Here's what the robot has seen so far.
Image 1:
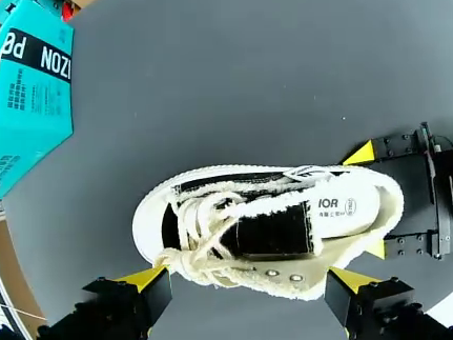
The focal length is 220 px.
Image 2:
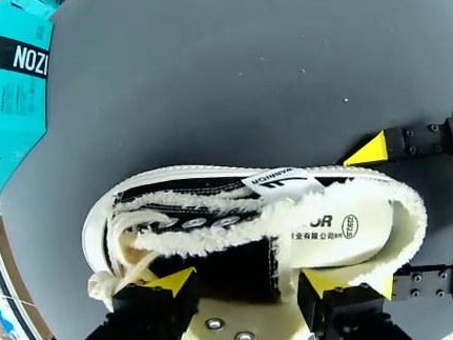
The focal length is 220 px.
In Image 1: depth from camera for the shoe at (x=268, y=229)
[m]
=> The camera is 0.163 m from the shoe at (x=268, y=229).
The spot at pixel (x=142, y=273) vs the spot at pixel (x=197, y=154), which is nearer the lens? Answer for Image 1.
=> Should be the spot at pixel (x=142, y=273).
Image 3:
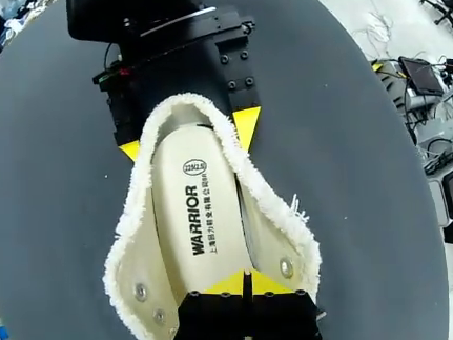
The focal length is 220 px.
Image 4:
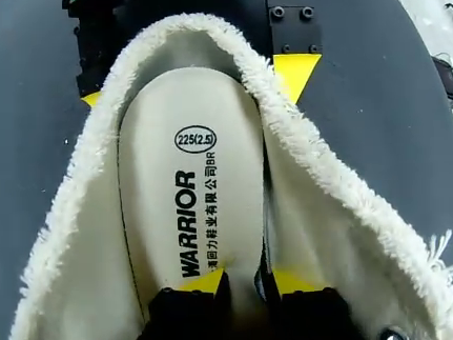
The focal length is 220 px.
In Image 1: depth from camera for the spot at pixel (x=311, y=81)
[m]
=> The spot at pixel (x=311, y=81) sits about 0.216 m away.
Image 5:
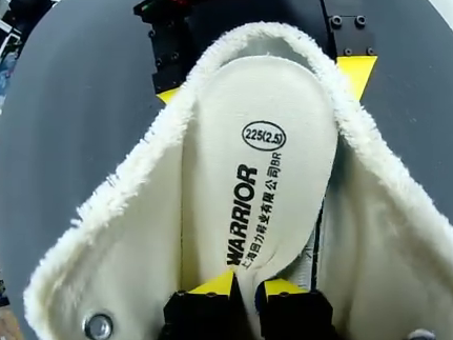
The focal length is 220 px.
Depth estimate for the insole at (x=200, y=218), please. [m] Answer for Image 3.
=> The depth is 0.153 m.
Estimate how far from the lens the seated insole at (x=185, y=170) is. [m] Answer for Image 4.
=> Somewhere near 0.092 m.
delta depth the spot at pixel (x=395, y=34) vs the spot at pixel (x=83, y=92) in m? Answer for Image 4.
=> The gap is 0.025 m.
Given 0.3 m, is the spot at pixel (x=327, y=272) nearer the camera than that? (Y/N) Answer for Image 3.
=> Y
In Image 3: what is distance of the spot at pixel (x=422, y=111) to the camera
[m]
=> Somewhere near 0.775 m.
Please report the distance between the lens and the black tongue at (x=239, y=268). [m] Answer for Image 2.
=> Close to 0.111 m.
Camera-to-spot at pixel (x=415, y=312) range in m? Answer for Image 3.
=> Depth: 0.143 m.
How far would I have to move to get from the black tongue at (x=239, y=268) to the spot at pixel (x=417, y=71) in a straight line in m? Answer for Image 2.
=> I get 0.215 m.
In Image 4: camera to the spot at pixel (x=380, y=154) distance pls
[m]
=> I'd estimate 0.115 m.
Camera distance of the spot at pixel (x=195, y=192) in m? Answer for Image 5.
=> I'd say 0.096 m.
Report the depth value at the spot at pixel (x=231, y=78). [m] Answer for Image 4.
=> Roughly 0.093 m from the viewpoint.
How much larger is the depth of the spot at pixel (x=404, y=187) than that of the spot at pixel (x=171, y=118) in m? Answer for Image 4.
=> About 0.022 m.
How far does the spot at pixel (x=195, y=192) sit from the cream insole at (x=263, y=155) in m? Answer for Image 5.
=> Roughly 0.033 m.
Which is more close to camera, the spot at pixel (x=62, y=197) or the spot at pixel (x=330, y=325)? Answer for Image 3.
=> That would be the spot at pixel (x=330, y=325).
